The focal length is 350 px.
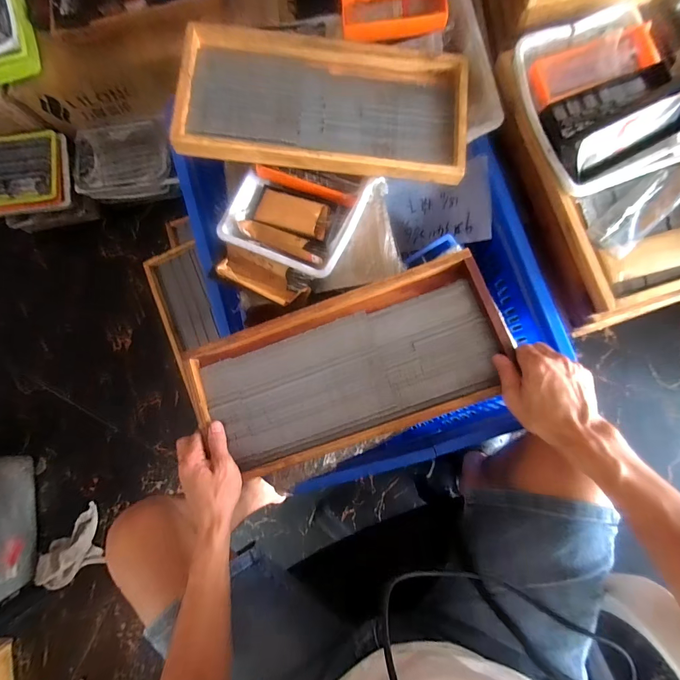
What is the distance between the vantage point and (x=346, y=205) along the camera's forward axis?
56.8cm

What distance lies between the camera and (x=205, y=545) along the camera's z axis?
16.22 inches

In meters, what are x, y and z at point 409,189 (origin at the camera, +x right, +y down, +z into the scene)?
(0.134, -0.293, 0.685)

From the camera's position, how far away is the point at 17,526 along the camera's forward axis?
99.9 centimetres

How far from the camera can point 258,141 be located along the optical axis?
0.53 metres

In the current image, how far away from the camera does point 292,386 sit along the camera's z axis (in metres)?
0.49

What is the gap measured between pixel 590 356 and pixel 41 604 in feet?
5.53

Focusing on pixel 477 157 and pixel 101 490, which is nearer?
pixel 477 157

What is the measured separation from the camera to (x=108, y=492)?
3.423ft

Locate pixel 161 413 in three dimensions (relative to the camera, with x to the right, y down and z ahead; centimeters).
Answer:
(-54.0, 22.0, 106.8)

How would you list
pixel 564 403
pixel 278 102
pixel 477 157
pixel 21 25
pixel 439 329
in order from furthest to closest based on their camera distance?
pixel 21 25 → pixel 477 157 → pixel 278 102 → pixel 439 329 → pixel 564 403

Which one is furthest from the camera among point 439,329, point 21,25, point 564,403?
point 21,25

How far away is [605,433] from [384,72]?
0.60 metres

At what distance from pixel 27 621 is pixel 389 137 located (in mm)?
1557

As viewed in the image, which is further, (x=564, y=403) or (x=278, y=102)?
(x=278, y=102)

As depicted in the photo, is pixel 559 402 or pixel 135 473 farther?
pixel 135 473

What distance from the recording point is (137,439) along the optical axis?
3.485 feet

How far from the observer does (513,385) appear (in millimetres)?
417

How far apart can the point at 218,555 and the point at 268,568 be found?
14.4 centimetres

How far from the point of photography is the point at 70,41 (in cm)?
88.1

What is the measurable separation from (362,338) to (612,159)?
0.45 metres

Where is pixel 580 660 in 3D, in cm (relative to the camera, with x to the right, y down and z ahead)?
(26.9, 35.8, 39.5)

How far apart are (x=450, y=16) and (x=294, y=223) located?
1.444 feet
